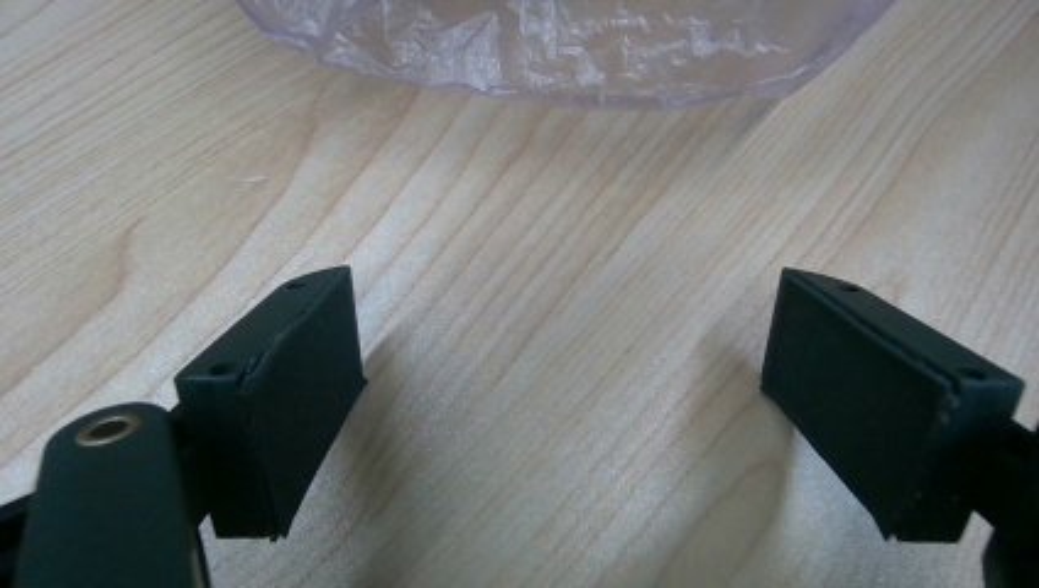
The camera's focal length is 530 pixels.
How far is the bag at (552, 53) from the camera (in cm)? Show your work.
Actual size ≈ 14.2 cm
Opposite edges: (312, 53), (836, 53)
Apparent size = 836 - 312 = 524 px
Distance = focal length * actual size / apparent size = 530 * 14.2 / 524 = 14.4 cm
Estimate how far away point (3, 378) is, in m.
0.10
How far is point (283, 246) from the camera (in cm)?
11.8
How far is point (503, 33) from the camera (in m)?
0.15
